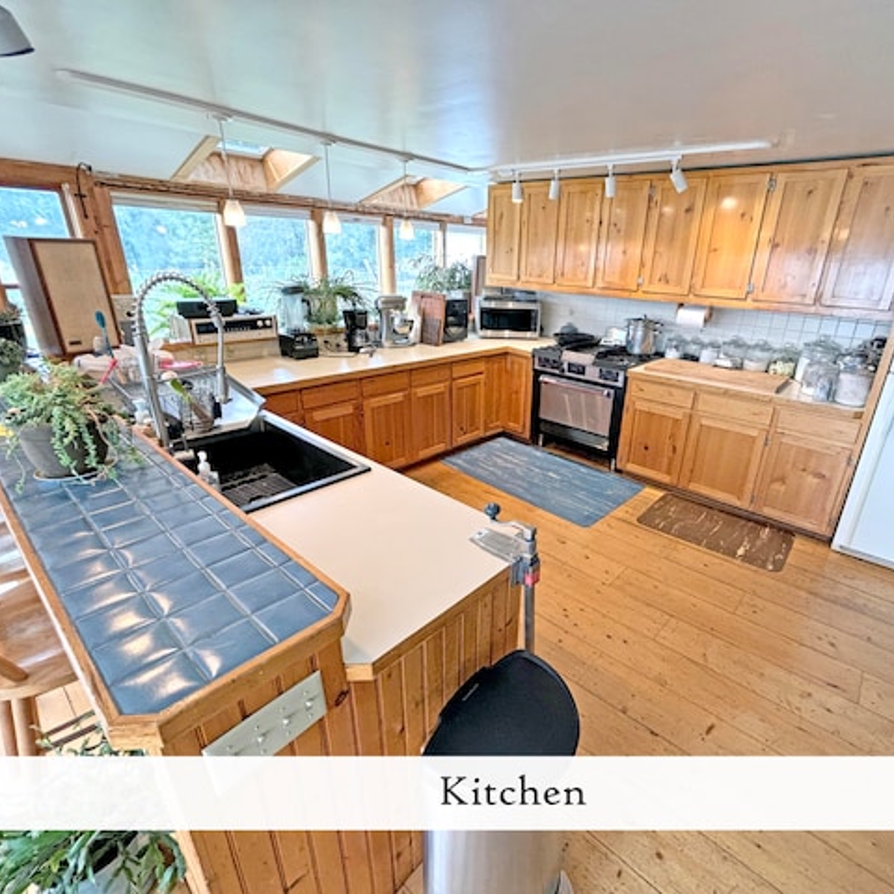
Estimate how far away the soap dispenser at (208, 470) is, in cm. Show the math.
Edges: (197, 452), (218, 489)
True size ≈ 12.1 cm
Size in pixels = √((218 - 197)² + (489 - 452)²) = 43 px
Focal length ≈ 470 px
Distance from the camera = focal length × true size / size in pixels = 470 × 12.1 / 43 = 132.3 cm
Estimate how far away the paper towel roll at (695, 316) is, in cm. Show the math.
Edges: (675, 313), (710, 318)
True size ≈ 27.2 cm
Size in pixels = √((710 - 675)² + (318 - 313)²) = 35 px
Distance from the camera = focal length × true size / size in pixels = 470 × 27.2 / 35 = 365.3 cm
